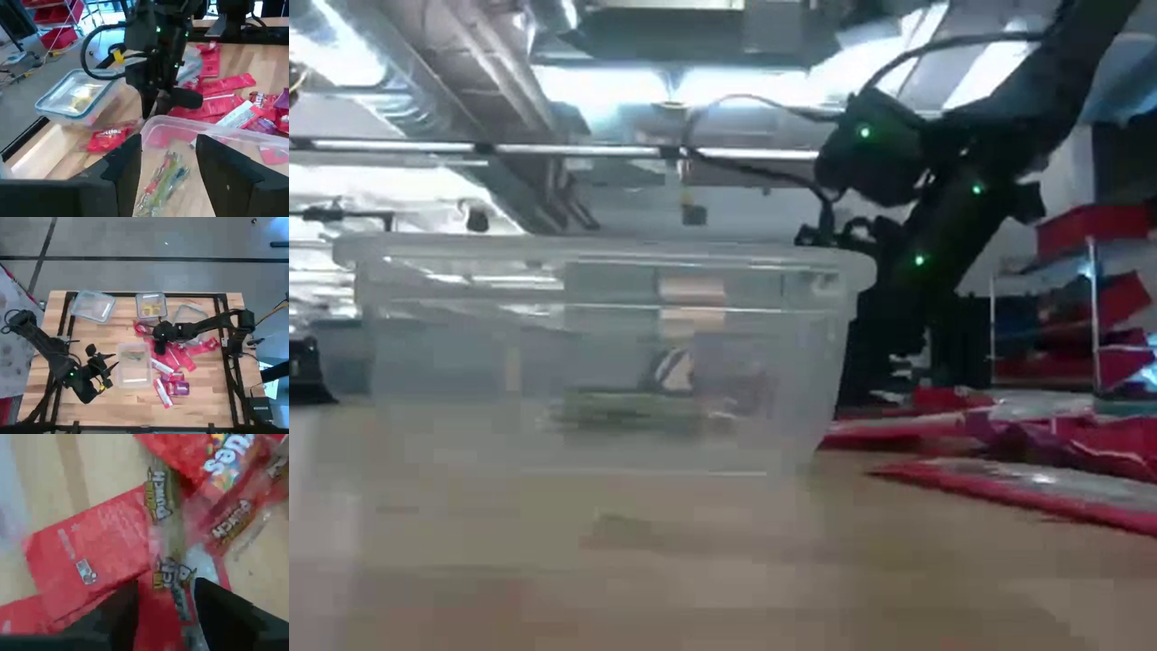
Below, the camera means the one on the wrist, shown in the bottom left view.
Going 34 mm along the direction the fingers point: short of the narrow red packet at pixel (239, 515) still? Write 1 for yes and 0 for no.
0
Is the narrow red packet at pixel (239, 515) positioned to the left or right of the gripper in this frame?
right
